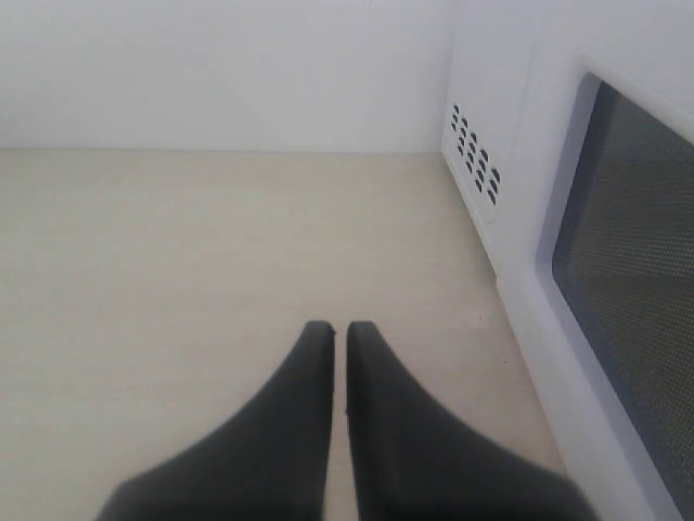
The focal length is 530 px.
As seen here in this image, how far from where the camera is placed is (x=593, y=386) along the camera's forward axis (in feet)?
0.92

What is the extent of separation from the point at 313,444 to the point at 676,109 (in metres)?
0.22

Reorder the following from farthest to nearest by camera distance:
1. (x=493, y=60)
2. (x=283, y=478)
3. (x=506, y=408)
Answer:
(x=493, y=60) → (x=506, y=408) → (x=283, y=478)

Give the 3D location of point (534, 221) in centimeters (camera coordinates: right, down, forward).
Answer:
(12.7, -1.0, 36.1)

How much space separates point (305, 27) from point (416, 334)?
35.6 centimetres

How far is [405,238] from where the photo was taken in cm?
50.9

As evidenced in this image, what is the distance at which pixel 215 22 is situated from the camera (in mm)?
569

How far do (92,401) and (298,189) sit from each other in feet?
1.02

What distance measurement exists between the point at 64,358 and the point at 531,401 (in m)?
0.32

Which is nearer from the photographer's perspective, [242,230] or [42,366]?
[42,366]

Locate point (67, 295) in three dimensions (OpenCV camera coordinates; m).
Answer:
(-0.223, 0.048, 0.433)

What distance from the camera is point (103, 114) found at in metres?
0.63

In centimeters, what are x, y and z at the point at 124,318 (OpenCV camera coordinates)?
(-16.9, 6.3, 41.1)

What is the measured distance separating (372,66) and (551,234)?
32.9 cm

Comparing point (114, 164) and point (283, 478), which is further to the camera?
point (114, 164)

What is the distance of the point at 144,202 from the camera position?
0.56 metres

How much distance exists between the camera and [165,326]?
0.40m

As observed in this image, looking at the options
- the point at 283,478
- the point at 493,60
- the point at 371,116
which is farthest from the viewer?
the point at 371,116

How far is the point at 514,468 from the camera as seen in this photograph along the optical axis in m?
0.06

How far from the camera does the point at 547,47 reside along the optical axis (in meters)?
0.34

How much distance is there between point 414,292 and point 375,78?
0.28 metres

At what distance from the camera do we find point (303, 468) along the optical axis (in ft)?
0.20

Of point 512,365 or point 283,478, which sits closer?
point 283,478
